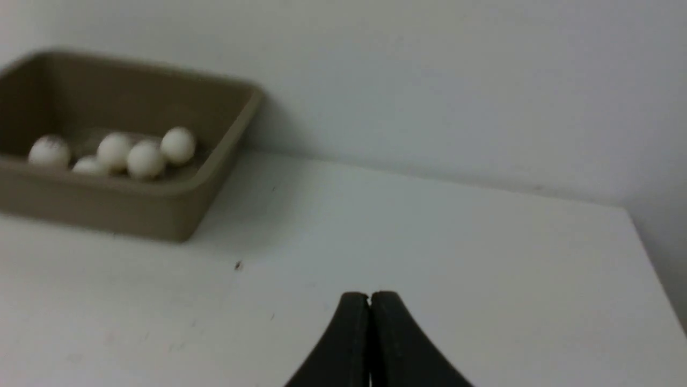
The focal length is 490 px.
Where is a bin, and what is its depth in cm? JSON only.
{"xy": [133, 212], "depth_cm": 48.1}
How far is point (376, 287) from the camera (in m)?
0.50
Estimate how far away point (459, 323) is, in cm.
47.0
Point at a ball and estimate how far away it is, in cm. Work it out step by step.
Pixel: (145, 159)
Opposite edges: (127, 167), (161, 153)
Size in the image = √((161 - 127)² + (167 - 153)²) = 37 px
Actual size ≈ 4.1 cm
Distance from the camera = focal length × actual size / size in the image = 490 × 4.1 / 37 = 54.3 cm
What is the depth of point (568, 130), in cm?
60.0
